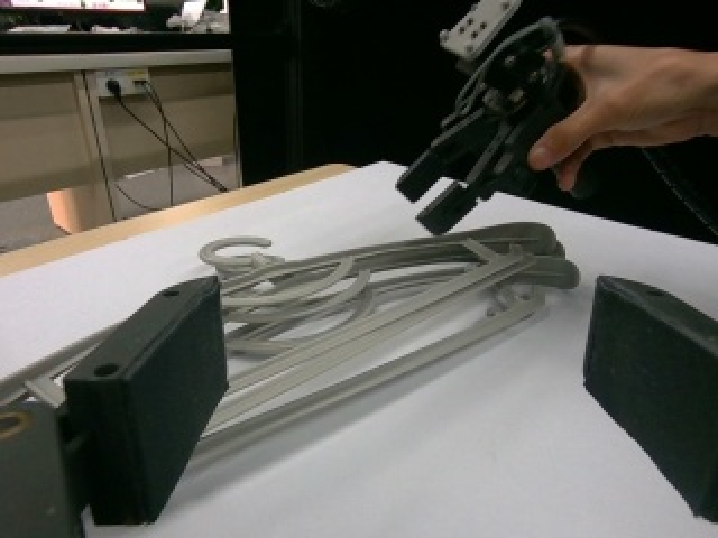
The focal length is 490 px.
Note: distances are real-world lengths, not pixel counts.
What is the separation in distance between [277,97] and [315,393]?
4.487ft

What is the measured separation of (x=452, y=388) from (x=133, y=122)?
5.545 ft

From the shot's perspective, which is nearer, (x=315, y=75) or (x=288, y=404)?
(x=288, y=404)

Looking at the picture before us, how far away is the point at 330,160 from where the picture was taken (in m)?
1.54

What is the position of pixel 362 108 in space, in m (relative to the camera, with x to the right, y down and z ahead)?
(0.010, -0.451, 1.368)

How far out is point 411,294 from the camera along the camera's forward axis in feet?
1.28

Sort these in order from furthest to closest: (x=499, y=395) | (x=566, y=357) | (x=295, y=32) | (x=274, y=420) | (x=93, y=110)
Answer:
(x=93, y=110) → (x=295, y=32) → (x=566, y=357) → (x=499, y=395) → (x=274, y=420)

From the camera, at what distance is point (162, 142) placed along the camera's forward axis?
1760mm

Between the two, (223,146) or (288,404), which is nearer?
(288,404)

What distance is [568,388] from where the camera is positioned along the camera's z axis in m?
0.30

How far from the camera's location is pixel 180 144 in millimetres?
1808

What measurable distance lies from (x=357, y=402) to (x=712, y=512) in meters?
0.23

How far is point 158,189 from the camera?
6.550ft

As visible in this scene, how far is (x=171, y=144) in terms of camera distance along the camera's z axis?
1.78 m

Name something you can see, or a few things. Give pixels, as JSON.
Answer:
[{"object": "hangers", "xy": [384, 303]}]

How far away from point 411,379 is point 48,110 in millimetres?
1624

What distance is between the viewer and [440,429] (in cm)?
27.3

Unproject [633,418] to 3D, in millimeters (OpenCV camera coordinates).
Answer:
(51, 28, 89)
